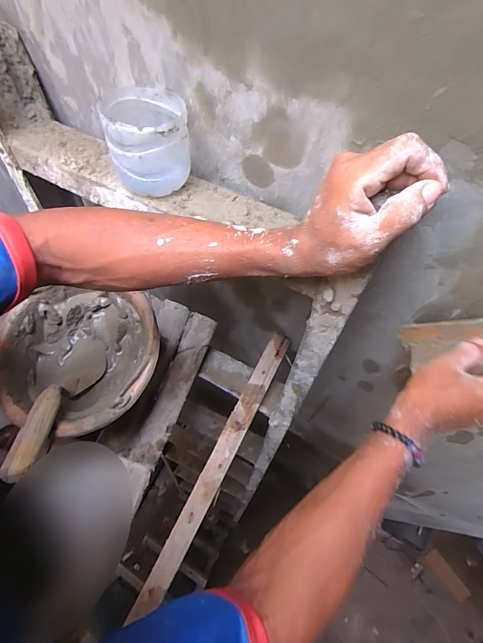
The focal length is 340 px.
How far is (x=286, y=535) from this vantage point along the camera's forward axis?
32.1 cm

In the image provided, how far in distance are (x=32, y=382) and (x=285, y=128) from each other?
53.3cm

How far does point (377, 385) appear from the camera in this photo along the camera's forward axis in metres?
0.685

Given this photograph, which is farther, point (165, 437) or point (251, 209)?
point (165, 437)

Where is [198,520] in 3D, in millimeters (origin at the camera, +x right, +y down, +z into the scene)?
(-78, 355, 608)

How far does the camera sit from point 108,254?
0.988 feet

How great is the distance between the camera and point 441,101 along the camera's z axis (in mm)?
249

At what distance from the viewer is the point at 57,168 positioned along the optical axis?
16.88 inches

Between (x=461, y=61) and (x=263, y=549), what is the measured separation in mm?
420

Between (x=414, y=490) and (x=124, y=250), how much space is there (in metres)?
1.315

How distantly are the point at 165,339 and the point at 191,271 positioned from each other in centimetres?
40.3

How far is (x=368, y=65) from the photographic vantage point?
0.828 feet

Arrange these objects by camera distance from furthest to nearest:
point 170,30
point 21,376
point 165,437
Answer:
point 165,437 > point 21,376 > point 170,30

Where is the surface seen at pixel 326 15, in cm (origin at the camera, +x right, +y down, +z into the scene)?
(5.9, -21.5, 23.9)

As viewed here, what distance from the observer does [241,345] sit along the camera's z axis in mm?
906

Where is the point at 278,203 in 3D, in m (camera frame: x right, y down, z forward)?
(0.045, -0.143, 0.414)

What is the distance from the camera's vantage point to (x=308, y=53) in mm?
264

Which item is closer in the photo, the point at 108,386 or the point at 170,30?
the point at 170,30

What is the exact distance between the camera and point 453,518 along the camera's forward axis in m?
1.229

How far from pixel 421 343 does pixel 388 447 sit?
146 millimetres

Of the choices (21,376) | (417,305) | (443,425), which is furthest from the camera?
(21,376)

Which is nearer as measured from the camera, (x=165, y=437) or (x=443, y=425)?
(x=443, y=425)

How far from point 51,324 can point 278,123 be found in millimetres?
481
